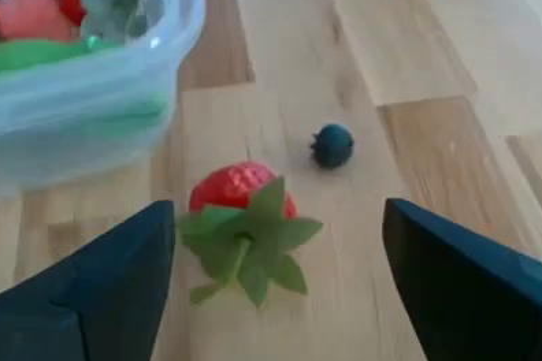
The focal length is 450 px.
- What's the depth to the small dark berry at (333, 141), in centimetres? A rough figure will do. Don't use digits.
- fifteen centimetres
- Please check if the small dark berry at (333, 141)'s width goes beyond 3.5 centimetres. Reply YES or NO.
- NO
